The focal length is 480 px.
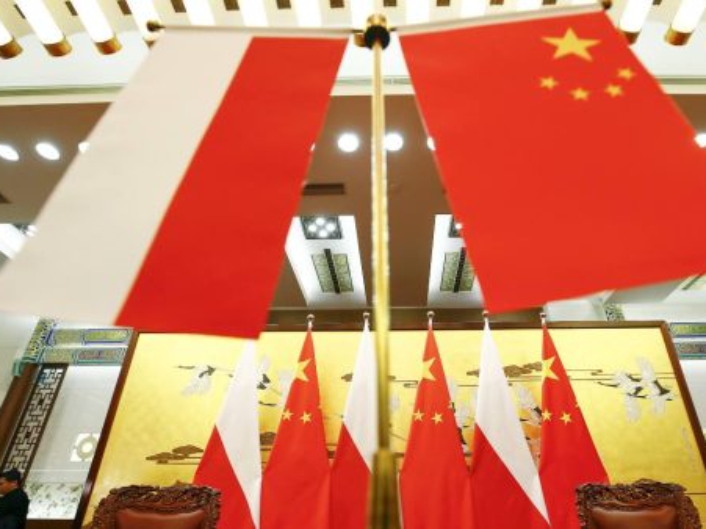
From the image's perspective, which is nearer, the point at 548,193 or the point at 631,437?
the point at 548,193

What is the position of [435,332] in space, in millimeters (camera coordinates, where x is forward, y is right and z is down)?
(4600, 809, 658)

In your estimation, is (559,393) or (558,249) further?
(559,393)

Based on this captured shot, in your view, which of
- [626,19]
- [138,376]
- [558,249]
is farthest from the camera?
[138,376]

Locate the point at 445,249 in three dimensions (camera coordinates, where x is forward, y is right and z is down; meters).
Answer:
(5.70, 1.12, -0.18)

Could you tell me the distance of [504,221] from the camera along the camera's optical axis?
1.14m

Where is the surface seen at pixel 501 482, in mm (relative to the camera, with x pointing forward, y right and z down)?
(3430, 1089, 1593)

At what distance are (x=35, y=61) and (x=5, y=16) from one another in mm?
1221

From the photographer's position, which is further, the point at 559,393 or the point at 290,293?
the point at 290,293

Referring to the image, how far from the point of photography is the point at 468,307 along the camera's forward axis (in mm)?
6464

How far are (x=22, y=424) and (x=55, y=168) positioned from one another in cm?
364

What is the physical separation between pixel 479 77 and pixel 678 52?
10.1 feet

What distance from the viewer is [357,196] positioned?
4343mm

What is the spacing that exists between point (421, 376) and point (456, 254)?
212cm

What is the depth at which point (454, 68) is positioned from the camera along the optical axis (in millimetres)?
1416

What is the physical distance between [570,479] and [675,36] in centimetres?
295

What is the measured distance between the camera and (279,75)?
146 centimetres

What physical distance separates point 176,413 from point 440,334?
2.48m

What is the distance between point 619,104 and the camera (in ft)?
4.10

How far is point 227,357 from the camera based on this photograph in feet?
15.3

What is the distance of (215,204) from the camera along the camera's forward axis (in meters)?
1.24

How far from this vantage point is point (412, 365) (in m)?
4.42

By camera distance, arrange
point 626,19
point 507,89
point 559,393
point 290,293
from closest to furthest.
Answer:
point 507,89 → point 626,19 → point 559,393 → point 290,293
